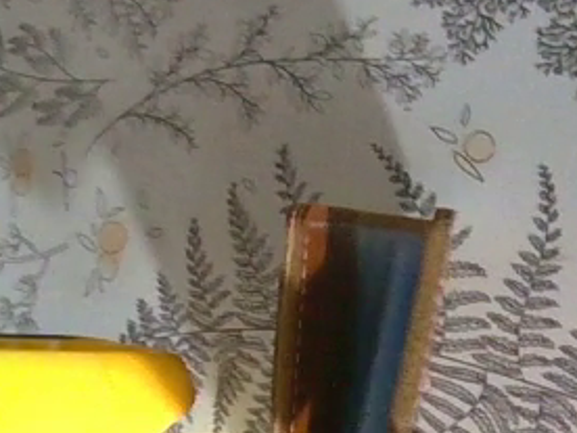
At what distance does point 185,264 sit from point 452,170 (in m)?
0.09

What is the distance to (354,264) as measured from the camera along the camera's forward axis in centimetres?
16.2

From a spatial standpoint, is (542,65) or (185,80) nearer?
(542,65)

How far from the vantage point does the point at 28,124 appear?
30.1 centimetres

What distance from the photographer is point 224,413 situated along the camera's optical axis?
237 mm

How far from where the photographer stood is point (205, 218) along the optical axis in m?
0.25

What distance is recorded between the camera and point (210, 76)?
0.825ft

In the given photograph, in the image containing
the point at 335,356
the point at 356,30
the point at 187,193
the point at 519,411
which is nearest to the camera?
the point at 335,356

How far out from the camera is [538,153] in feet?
0.64

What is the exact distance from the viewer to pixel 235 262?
0.787 feet

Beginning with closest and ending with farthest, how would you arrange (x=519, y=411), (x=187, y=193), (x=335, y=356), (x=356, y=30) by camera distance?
1. (x=335, y=356)
2. (x=519, y=411)
3. (x=356, y=30)
4. (x=187, y=193)

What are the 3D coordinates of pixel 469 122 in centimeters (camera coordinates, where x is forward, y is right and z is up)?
(20.4, 4.2, 2.2)

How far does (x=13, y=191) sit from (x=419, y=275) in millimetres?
192

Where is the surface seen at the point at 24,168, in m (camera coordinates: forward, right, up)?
(0.300, -0.099, 0.018)

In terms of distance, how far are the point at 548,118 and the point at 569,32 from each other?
0.062 feet

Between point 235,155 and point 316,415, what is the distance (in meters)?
0.10

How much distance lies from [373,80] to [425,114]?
0.02 m

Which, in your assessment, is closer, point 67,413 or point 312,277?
point 312,277

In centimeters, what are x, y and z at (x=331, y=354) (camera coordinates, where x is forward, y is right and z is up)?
(16.2, 0.8, -2.7)

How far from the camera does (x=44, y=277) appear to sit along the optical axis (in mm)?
289

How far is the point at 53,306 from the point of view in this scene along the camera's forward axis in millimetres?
284

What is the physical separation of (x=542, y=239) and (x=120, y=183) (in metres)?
0.14

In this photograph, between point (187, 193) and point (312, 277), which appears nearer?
point (312, 277)
